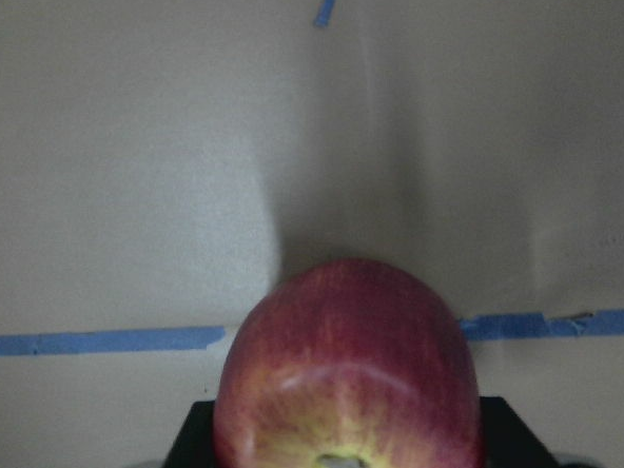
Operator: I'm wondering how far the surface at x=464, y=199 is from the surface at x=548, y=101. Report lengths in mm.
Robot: 36
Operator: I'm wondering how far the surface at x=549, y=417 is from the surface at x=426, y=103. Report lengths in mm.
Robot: 122
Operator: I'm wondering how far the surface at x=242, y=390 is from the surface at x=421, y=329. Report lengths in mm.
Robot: 56
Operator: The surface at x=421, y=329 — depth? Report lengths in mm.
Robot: 149
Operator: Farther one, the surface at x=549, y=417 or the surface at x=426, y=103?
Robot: surface at x=549, y=417
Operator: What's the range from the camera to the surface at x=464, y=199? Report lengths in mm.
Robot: 154
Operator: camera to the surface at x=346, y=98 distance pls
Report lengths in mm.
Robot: 148
